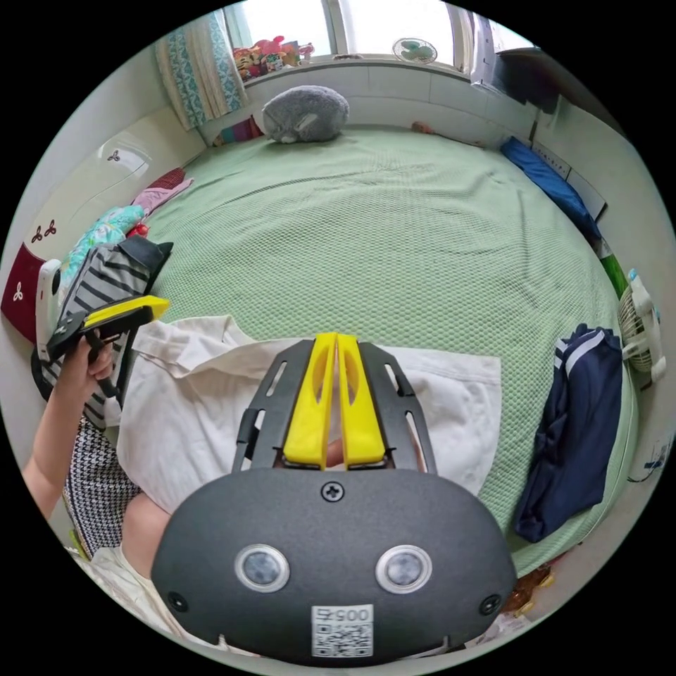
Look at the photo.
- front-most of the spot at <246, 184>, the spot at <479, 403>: The spot at <479, 403>.
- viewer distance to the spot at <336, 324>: 25.1 cm.
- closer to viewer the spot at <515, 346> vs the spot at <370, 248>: The spot at <515, 346>.
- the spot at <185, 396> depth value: 24.0 cm.
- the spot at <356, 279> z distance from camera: 27.5 cm.
